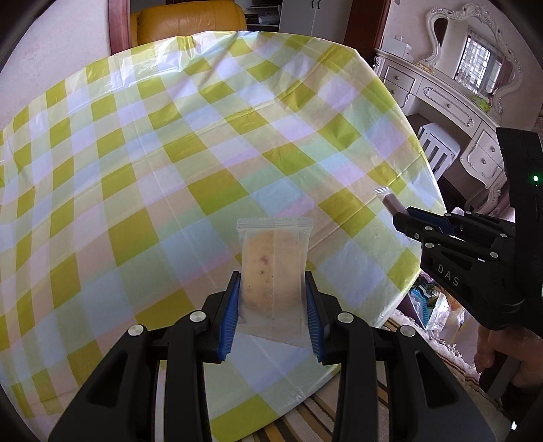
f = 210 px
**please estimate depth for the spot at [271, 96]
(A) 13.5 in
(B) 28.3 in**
(A) 13.5 in

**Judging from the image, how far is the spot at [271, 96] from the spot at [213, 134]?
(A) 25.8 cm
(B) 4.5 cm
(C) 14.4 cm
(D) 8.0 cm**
(C) 14.4 cm

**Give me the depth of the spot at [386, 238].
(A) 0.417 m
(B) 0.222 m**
(B) 0.222 m

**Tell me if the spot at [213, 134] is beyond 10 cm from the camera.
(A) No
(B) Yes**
(B) Yes

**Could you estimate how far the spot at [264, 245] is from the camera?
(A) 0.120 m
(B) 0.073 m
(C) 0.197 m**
(A) 0.120 m

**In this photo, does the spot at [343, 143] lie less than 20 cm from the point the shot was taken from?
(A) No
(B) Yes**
(A) No

